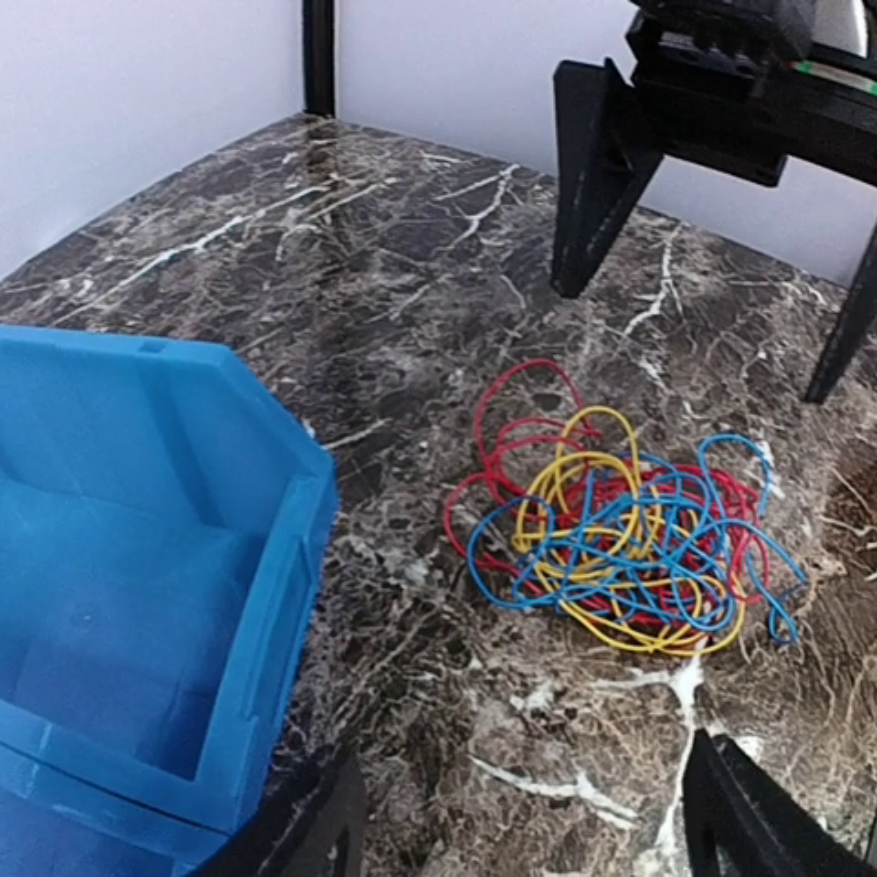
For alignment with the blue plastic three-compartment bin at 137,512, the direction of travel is left.
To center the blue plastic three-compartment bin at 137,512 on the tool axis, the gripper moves 0.192 m left and 0.059 m down.
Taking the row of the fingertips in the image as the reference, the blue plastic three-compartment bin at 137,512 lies above it.
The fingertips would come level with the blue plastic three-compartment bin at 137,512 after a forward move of 0.175 m.
